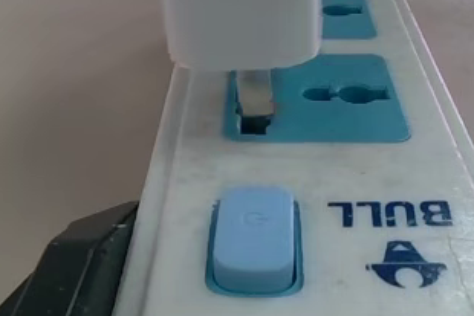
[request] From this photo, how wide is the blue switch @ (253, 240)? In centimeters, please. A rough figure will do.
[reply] 1
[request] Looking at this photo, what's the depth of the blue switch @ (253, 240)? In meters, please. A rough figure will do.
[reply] 0.08
